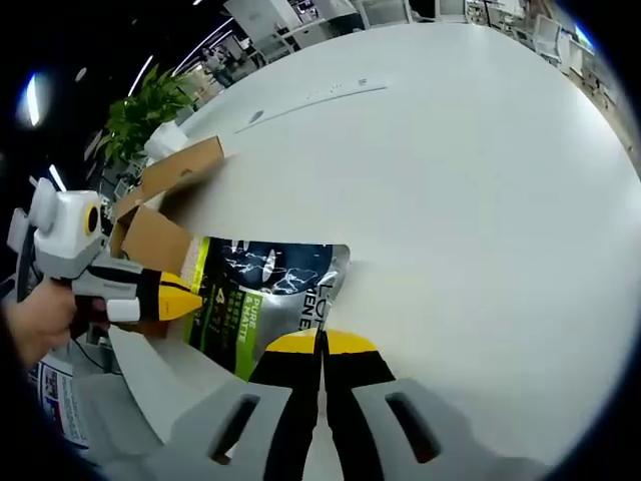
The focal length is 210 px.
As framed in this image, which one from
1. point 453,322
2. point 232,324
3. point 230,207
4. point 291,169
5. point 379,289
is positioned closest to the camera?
point 453,322

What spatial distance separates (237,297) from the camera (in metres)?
0.161

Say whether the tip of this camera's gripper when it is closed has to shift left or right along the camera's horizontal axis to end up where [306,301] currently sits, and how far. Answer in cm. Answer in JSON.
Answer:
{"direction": "left", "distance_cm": 2.1}

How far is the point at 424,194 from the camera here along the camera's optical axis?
0.144 m

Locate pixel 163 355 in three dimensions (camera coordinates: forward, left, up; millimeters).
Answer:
(193, 215, -162)

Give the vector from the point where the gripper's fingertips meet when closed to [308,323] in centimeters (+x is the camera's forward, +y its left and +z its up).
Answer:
(0.4, 2.0, -0.2)

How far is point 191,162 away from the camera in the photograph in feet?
0.787

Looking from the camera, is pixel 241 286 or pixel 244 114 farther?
pixel 244 114

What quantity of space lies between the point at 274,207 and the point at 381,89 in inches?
8.53

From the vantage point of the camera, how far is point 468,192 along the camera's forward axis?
128 millimetres

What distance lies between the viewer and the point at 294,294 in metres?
0.142

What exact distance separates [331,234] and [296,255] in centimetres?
3.1

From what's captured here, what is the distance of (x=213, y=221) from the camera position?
0.248 metres

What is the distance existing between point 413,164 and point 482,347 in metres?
0.148

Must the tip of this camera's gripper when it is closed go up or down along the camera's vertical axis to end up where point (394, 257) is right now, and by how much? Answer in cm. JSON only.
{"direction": "up", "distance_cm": 4.2}

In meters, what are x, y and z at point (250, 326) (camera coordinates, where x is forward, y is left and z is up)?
(0.146, 0.055, -0.069)

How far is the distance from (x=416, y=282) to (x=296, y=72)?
1.811 feet

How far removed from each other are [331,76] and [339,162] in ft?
0.857

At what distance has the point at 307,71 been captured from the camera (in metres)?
0.387

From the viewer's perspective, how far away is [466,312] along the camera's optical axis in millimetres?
99

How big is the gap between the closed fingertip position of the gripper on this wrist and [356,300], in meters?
0.019

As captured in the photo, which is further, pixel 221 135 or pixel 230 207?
pixel 221 135

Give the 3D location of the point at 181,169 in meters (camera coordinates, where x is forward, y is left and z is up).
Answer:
(0.226, 0.186, 0.089)

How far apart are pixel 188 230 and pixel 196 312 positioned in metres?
0.150

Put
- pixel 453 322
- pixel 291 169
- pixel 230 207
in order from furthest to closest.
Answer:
pixel 230 207, pixel 291 169, pixel 453 322

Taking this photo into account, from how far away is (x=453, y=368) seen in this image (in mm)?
88
